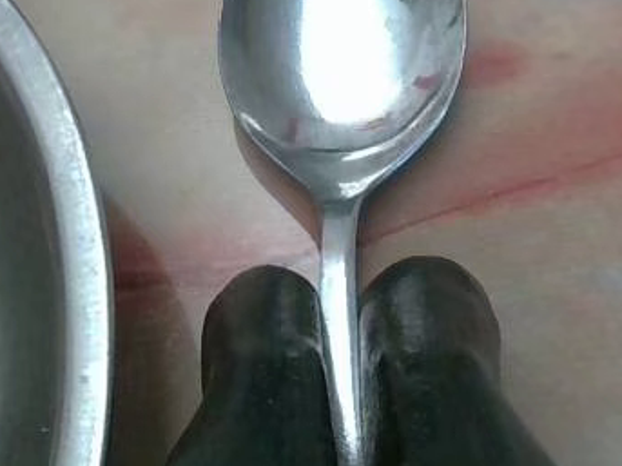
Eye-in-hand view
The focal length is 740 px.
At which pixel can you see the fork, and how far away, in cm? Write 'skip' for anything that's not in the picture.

skip

Give a pixel on the spoon, and its distance along the optical axis in cm. Write 'skip' for anything that's not in the picture.

[341, 13], 12.0 cm

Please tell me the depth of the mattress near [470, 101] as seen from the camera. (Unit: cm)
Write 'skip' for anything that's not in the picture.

skip

